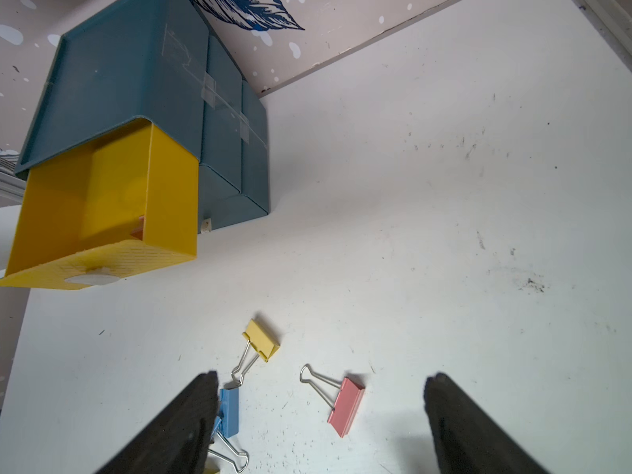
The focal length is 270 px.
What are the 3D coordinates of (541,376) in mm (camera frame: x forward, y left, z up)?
(263, -225, -130)

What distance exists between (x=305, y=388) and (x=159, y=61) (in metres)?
0.377

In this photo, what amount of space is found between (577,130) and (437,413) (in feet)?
1.301

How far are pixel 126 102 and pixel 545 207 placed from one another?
453 millimetres

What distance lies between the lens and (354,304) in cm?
34.8

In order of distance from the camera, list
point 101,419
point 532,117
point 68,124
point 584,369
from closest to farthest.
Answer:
point 584,369 → point 68,124 → point 532,117 → point 101,419

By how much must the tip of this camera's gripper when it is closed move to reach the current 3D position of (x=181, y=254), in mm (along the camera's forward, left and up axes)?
(147, 123, 35)

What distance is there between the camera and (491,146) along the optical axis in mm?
344

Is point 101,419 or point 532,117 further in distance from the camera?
point 101,419

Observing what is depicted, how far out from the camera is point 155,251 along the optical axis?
0.226 m

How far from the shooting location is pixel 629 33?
368 millimetres

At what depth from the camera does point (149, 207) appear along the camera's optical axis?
0.219 m

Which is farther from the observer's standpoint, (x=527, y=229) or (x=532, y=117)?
(x=532, y=117)

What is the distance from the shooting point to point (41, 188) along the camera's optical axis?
0.303 m

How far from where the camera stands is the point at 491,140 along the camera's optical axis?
1.136 ft

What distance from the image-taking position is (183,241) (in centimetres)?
24.5

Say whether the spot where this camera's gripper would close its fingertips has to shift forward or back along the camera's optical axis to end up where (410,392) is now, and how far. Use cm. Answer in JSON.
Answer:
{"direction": "forward", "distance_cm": 20.3}

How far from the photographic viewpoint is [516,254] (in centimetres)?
30.0

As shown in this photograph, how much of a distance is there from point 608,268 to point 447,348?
0.581 feet

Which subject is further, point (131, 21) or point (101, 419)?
point (101, 419)

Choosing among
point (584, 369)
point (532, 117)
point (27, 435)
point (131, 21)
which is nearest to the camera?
point (584, 369)

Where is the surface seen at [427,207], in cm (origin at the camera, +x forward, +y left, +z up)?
(35.1, -14.8, 3.7)

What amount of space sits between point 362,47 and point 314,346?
47.7 cm

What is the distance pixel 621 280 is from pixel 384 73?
39.4 cm

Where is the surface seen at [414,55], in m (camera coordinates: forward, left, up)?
(0.427, -0.161, 0.275)

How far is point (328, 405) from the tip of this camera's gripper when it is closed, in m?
0.269

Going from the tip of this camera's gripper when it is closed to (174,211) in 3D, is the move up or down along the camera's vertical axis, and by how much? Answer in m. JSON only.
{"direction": "up", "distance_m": 0.071}
